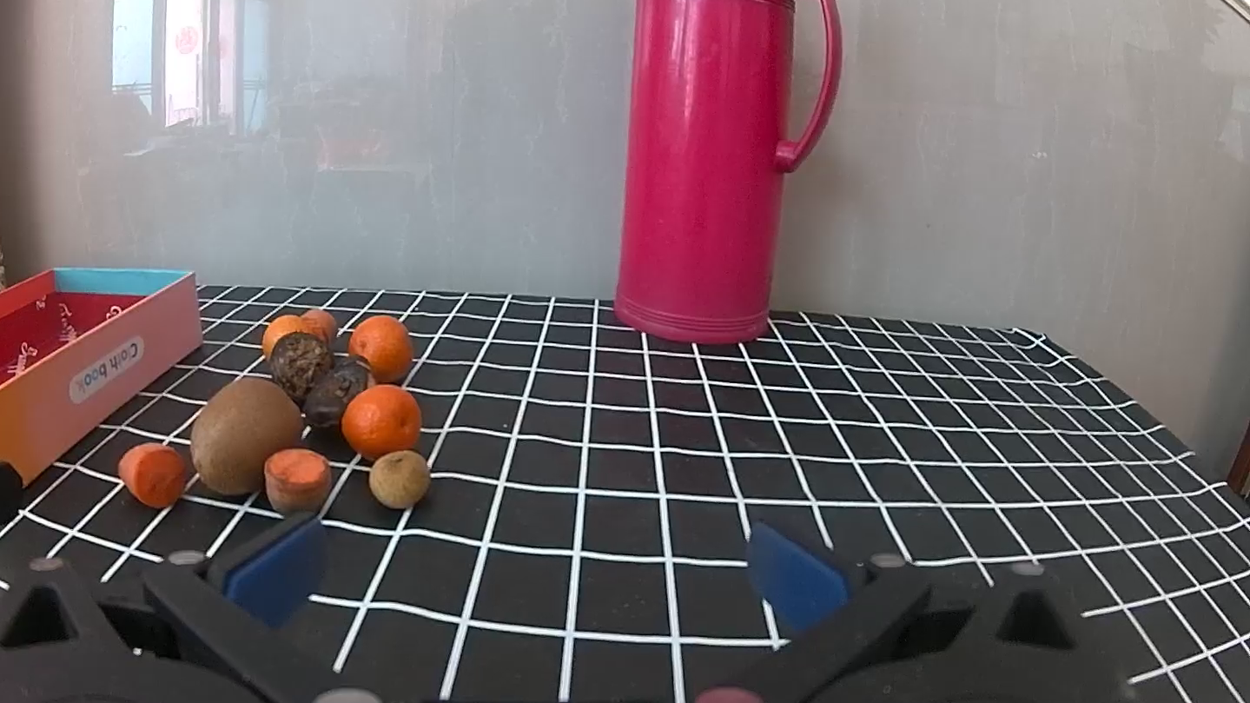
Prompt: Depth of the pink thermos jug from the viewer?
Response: approx. 45.2 centimetres

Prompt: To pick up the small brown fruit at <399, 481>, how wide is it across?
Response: approx. 2.8 centimetres

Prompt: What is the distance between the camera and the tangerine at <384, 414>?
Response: approx. 31.0 centimetres

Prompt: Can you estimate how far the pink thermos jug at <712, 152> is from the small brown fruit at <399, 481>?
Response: approx. 33.2 centimetres

